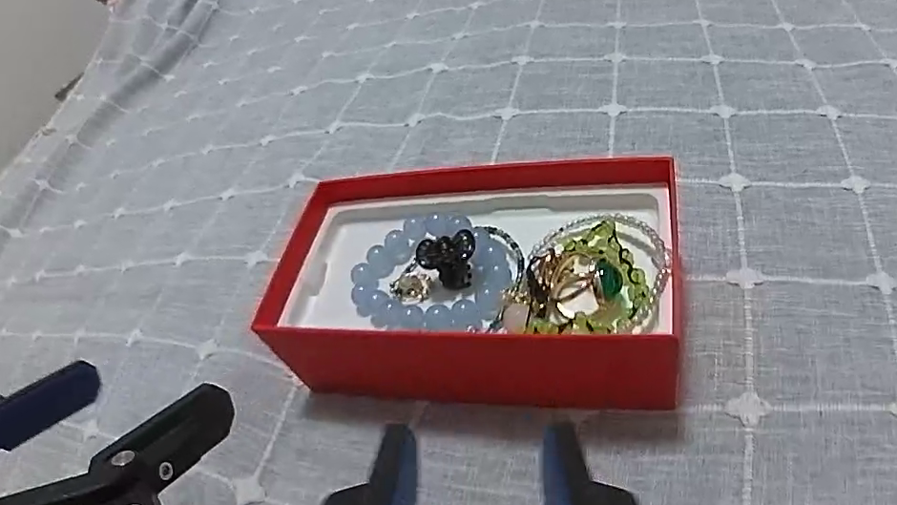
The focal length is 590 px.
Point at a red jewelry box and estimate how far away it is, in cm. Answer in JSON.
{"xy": [491, 368], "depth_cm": 23.1}
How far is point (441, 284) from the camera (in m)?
0.260
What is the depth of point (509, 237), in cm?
25.7
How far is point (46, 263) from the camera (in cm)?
46.3
